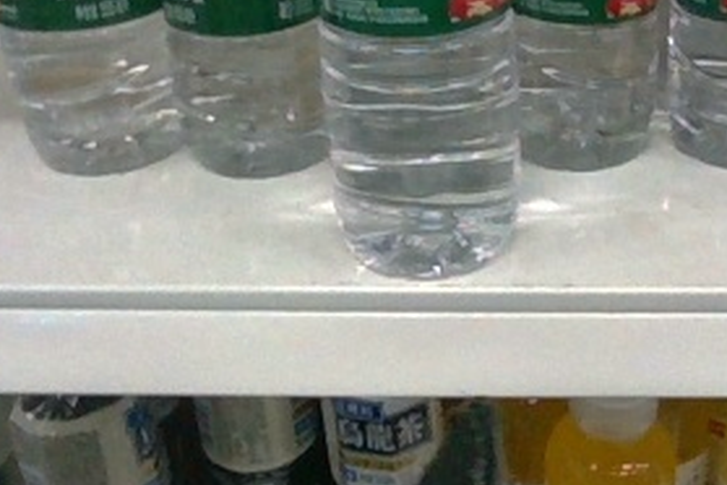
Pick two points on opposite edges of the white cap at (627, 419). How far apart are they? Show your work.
Actual size ≈ 3.5 cm
Edges: (577, 419), (655, 419)
Size in pixels = 655 - 577 = 78 px
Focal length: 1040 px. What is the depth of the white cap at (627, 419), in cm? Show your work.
Distance = focal length · actual size / size in pixels = 1040 · 3.5 / 78 = 46.7 cm
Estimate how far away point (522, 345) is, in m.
0.34
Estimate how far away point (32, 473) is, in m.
0.48
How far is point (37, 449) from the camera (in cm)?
47.4
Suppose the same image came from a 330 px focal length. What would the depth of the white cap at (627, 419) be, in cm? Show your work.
Distance = focal length · actual size / size in pixels = 330 · 3.5 / 78 = 14.8 cm
